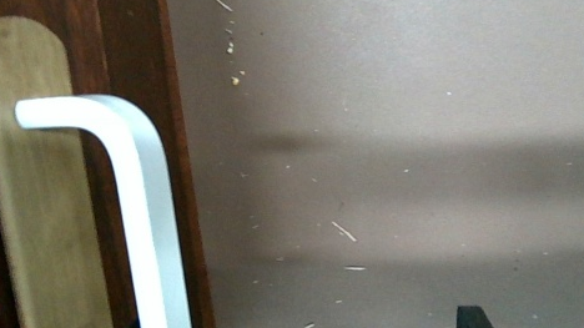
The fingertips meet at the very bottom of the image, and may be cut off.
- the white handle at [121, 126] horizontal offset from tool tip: 5 cm left
